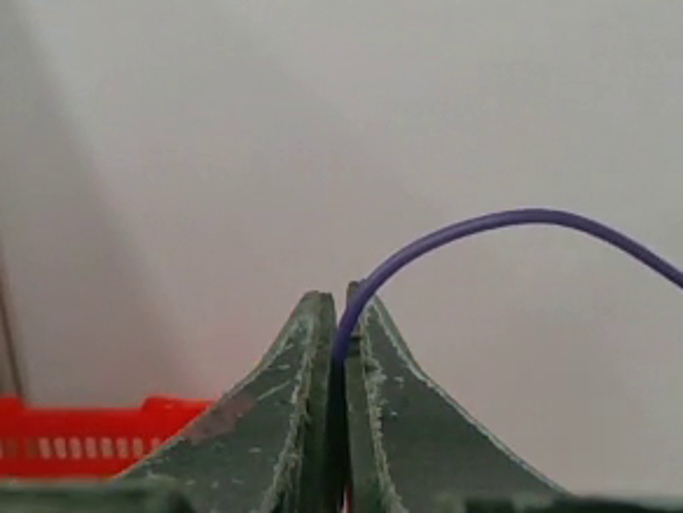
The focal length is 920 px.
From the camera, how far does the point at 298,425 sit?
0.303ft

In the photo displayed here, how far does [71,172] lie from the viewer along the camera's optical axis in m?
0.96

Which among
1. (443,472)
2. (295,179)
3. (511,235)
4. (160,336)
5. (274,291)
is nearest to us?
(443,472)

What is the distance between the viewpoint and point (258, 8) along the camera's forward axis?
78.8cm

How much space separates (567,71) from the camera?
68.8 centimetres

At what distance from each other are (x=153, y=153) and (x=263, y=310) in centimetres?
18.9

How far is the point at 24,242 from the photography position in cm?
104.0

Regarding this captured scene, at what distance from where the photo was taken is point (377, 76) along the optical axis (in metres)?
0.76

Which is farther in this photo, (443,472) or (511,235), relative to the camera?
(511,235)

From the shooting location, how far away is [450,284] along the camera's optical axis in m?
0.81

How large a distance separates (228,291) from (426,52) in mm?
335

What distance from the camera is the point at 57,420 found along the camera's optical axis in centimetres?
92.5

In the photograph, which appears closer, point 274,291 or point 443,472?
point 443,472

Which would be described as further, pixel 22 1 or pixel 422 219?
pixel 22 1

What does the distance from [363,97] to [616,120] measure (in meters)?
0.21

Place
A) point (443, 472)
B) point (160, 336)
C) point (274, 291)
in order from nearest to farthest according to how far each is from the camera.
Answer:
point (443, 472) → point (274, 291) → point (160, 336)

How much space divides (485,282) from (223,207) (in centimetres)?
26.7

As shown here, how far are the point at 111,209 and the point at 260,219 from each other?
184 mm

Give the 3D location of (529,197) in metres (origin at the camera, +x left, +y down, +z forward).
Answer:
(-0.153, -0.048, 0.741)

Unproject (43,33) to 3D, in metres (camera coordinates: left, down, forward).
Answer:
(0.299, -0.223, 0.909)

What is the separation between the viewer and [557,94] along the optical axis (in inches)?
27.48

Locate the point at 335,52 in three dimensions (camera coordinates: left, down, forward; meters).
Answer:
(0.005, -0.174, 0.770)

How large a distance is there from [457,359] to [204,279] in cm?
27.3
